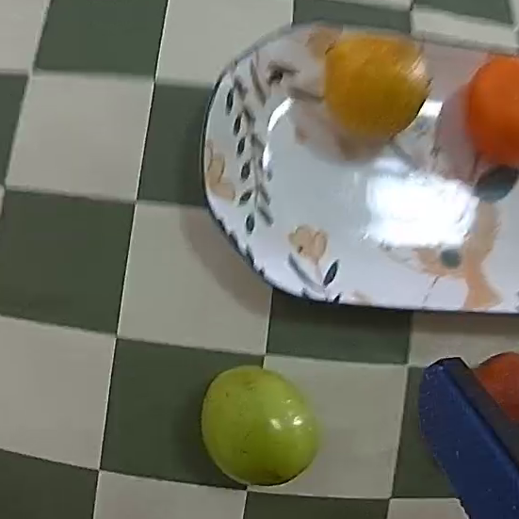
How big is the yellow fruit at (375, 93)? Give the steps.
Physical size ≈ 5.6 cm
Edges: (374, 142), (377, 33)
Size in the image = √((377 − 374)² + (142 − 33)²) = 109 px
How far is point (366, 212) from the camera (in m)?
0.305
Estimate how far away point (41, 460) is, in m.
0.286
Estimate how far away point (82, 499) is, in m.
0.279
